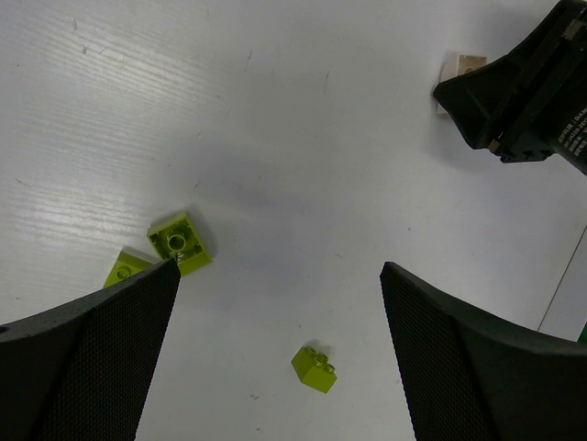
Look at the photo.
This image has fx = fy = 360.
Operator: In a horizontally flipped copy of this photo, which side would the yellow-green lego located at <313, 367> be on compared with the small dark green lego located at <127, 265>, left or right?
[A] right
[B] left
Robot: B
Operator: If a flashlight at the small dark green lego located at <127, 265> were aimed straight at the yellow-green lego located at <313, 367>, which way across the photo would its beam point, right or left?
[A] right
[B] left
Robot: A
